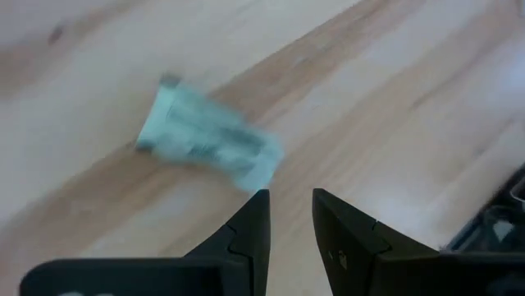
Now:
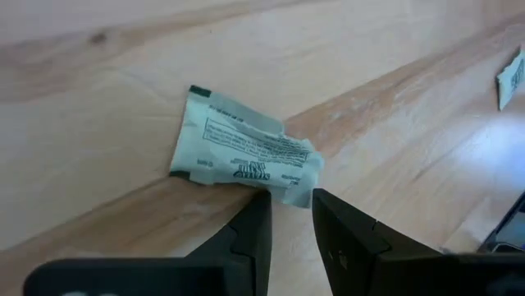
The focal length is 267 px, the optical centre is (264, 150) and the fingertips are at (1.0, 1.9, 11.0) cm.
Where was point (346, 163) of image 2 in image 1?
[319, 103]
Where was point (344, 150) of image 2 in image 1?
[314, 90]
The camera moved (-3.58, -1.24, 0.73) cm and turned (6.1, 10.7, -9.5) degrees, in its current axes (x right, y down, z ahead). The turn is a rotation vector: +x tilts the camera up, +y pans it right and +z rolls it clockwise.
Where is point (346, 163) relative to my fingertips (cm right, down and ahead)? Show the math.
Same point in image 1: (319, 103)
Lens distortion: small
Without the rotation = (319, 103) rotated by (-6.1, -10.7, 9.5) degrees = (273, 138)
Disparity in x = 273 - 346 = -73 px
Pixels from centre = 273 - 264 = 9 px
Depth = (focal length * move right - pixels from centre * move ahead) / disparity = (267 * (-3.58) - 9 * 0.73) / (-73) = (-955.86 - 6.57) / (-73) = -962.43 / (-73) = 13.2 cm
Right of the camera = (x - centre x) * depth / focal length = (346 - 264) * 13.2 / 267 = 4.1 cm
Down from the camera = (y - centre y) * depth / focal length = (163 - 150) * 13.2 / 267 = 0.6 cm
From the fingertips = (right, down, depth) - fingertips = (4.1, 0.6, 13.2) - (1.0, 1.9, 11.0) = (3.1, -1.3, 2.2) cm
Between the fingers? no
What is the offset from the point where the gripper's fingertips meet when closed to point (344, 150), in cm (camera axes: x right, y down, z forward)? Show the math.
Same point in image 1: (314, 90)
Lens distortion: small
Without the rotation = (314, 90) rotated by (-6.1, -10.7, 9.5) degrees = (270, 125)
Disparity in x = 270 - 344 = -74 px
Pixels from centre = 270 - 264 = 6 px
Depth = (focal length * move right - pixels from centre * move ahead) / disparity = (267 * (-3.58) - 6 * 0.73) / (-74) = (-955.86 - 4.38) / (-74) = -960.24 / (-74) = 13.0 cm
Right of the camera = (x - centre x) * depth / focal length = (344 - 264) * 13.0 / 267 = 3.9 cm
Down from the camera = (y - centre y) * depth / focal length = (150 - 150) * 13.0 / 267 = 0.0 cm
From the fingertips = (right, down, depth) - fingertips = (3.9, 0.0, 13.0) - (1.0, 1.9, 11.0) = (2.9, -1.9, 2.0) cm
Between the fingers? no
